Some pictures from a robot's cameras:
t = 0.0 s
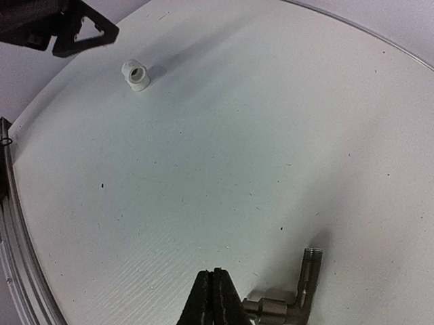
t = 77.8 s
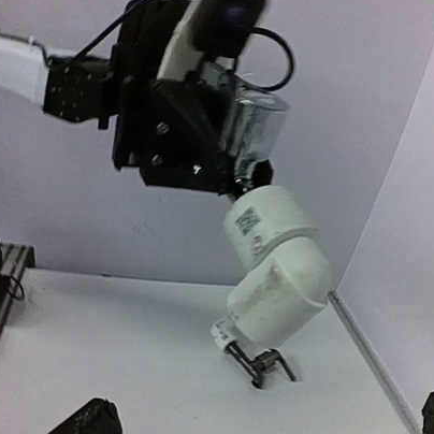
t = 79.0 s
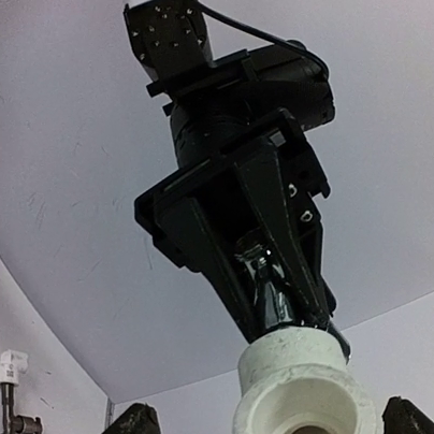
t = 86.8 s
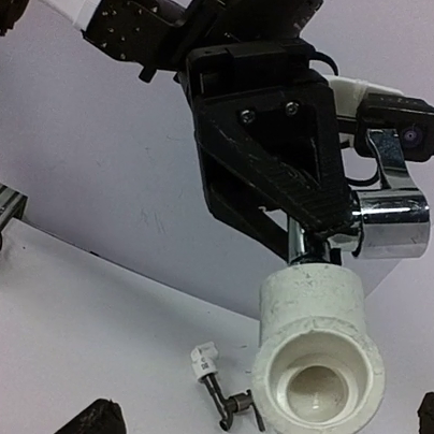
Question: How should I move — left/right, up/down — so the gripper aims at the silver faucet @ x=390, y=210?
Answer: 1.8 inches to the right, 1.4 inches up.

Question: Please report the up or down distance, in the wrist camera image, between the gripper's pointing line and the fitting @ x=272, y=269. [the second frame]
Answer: 0.5 inches up.

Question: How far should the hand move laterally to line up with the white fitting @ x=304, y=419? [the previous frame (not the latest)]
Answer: 0.3 inches to the right.

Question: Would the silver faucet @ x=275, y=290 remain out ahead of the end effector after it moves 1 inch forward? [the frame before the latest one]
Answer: Yes.

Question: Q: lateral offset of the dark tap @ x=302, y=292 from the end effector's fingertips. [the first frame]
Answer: 3.3 inches to the right.

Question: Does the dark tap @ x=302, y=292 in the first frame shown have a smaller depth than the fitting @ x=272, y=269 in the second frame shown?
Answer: No.

